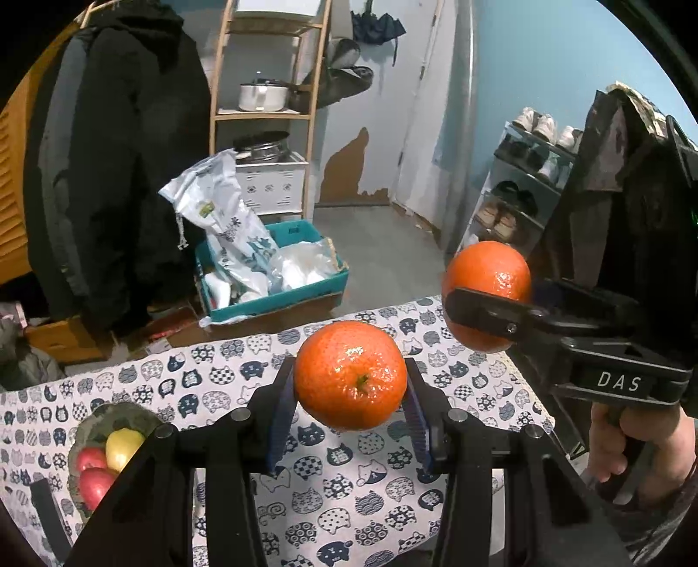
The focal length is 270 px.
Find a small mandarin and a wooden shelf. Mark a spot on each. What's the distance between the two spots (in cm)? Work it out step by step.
Small mandarin: at (350, 375), depth ≈ 8.8 cm
Wooden shelf: at (262, 114), depth ≈ 58.0 cm
Offset across the image ≈ 56.6 cm
Depth offset = 58.0 - 8.8 = 49.2 cm
Total distance = √(offset across the image² + depth offset²) = √(56.6² + 49.2²) = 75.0 cm
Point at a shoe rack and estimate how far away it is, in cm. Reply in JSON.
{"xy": [515, 196], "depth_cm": 97.2}
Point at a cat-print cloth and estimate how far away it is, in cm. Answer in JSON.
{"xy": [349, 480], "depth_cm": 30.6}
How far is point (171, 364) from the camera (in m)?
0.357
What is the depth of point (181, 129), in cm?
44.0
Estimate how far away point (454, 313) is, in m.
0.124
